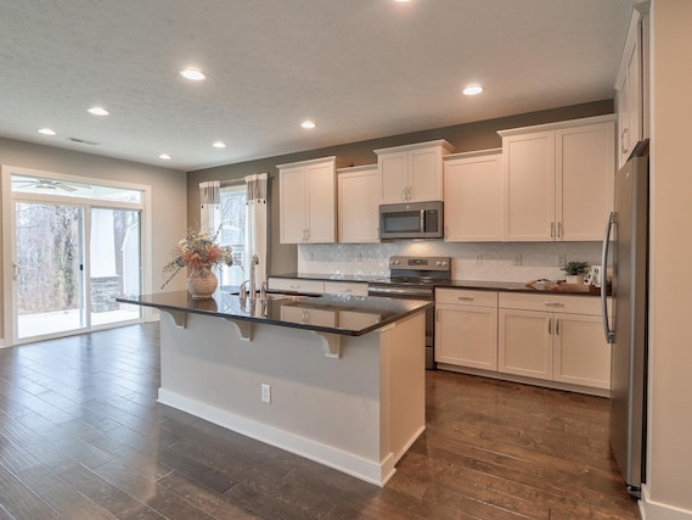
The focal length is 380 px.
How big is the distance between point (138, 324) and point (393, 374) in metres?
5.58

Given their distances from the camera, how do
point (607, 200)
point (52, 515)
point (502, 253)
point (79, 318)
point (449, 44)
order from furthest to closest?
point (79, 318) > point (502, 253) > point (607, 200) > point (449, 44) > point (52, 515)

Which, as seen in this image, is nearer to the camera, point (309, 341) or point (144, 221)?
point (309, 341)

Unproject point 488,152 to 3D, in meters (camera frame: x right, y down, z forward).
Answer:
(1.49, -1.12, 3.94)

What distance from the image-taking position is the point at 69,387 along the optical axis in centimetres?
352

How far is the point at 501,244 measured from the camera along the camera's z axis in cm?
417

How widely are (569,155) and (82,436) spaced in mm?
4582

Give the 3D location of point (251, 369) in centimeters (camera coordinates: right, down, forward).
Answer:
(-66, 76, 263)

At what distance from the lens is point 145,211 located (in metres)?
6.43

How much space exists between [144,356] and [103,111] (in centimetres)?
274

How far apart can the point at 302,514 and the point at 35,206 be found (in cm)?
567

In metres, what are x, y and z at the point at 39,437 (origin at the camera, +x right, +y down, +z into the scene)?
(-2.11, 1.22, 2.62)

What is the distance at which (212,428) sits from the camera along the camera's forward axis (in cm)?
275

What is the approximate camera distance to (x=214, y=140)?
16.4 ft

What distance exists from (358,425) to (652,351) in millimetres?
1512

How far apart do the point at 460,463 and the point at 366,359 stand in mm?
891

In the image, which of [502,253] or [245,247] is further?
[245,247]

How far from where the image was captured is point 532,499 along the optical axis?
1.93m

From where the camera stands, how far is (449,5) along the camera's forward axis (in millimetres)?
2190

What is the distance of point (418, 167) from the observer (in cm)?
425

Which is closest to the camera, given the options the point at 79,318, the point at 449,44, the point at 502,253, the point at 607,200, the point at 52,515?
the point at 52,515

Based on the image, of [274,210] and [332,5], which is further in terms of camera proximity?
[274,210]

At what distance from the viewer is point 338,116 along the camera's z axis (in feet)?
13.3
